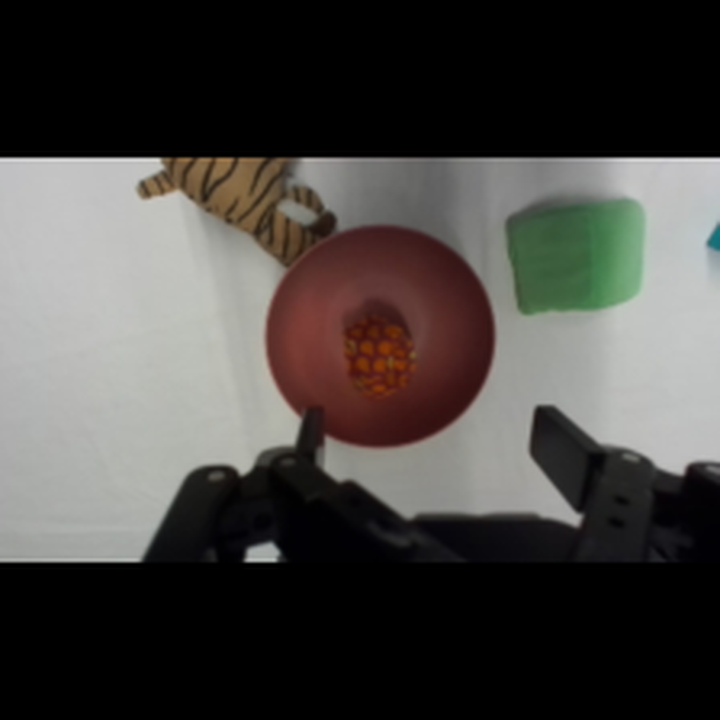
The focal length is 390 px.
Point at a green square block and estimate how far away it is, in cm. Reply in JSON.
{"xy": [576, 252], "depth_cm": 28.5}
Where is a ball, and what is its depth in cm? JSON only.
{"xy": [377, 351], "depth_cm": 31.0}
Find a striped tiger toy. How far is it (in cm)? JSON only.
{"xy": [239, 197], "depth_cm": 26.3}
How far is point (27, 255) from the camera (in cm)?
34.3
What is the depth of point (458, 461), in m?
0.38
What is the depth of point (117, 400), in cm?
37.8
